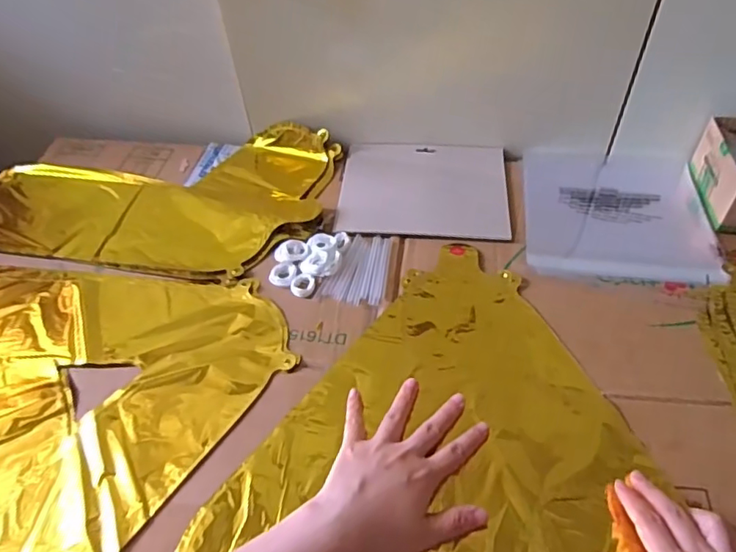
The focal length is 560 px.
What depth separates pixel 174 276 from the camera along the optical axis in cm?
59.9

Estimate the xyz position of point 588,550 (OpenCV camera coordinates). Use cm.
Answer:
(16.3, 20.3, 40.8)

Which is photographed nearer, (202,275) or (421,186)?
(202,275)

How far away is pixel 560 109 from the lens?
0.664m

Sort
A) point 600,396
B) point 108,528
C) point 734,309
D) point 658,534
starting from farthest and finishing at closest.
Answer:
point 734,309 → point 600,396 → point 108,528 → point 658,534

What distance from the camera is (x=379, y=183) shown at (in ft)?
2.252

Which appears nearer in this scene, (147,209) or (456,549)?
(456,549)

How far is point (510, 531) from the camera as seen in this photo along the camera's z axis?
0.420m

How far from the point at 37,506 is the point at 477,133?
1.945 ft

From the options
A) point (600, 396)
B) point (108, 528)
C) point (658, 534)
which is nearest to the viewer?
point (658, 534)

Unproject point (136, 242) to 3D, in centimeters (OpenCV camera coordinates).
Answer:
(-25.5, -3.7, 63.2)

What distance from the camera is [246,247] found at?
2.018 ft

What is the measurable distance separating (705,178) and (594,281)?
0.700ft

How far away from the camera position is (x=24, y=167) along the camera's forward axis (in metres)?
0.733

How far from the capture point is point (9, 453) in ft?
1.569

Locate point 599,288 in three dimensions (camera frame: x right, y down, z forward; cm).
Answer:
(23.6, 1.2, 56.2)

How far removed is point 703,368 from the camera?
0.491 meters

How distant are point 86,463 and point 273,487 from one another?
15.5 cm

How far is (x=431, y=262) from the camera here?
0.595 m

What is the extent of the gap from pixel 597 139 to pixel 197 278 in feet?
1.662

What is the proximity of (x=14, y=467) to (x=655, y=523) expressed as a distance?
498 mm

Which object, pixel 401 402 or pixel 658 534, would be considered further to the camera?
pixel 401 402

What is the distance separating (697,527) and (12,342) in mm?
604
